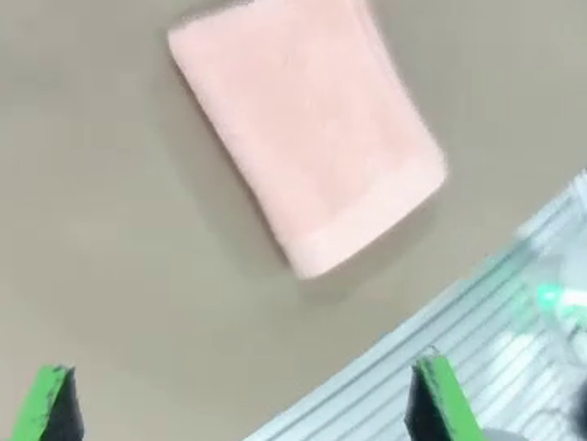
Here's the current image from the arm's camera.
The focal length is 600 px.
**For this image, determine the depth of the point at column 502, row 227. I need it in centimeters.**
71.5 centimeters

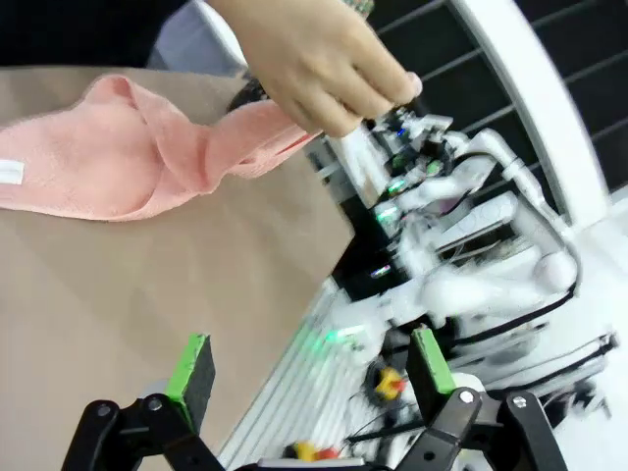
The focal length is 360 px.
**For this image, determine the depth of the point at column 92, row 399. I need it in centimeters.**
29.9 centimeters

